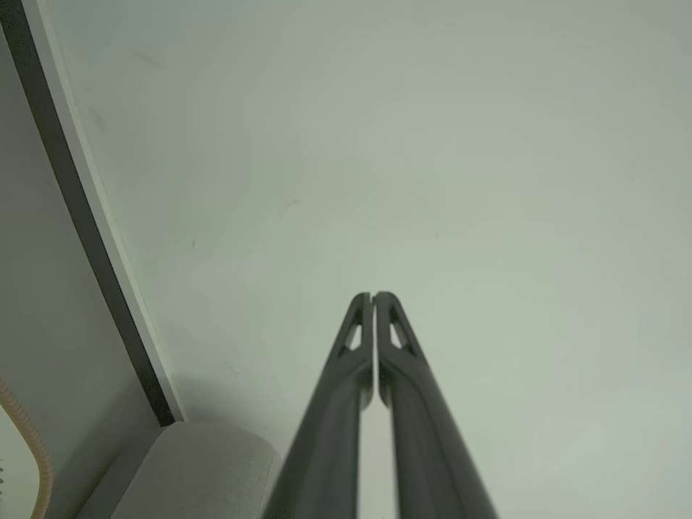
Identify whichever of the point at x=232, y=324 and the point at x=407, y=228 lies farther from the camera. the point at x=232, y=324
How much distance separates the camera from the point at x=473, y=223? 0.570 m
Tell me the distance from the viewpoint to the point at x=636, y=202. 0.529 m
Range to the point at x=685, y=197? 0.517 m
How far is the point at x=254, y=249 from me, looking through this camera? 0.620 m
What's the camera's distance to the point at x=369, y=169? 0.542 m
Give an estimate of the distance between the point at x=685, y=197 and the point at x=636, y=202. 0.080 m
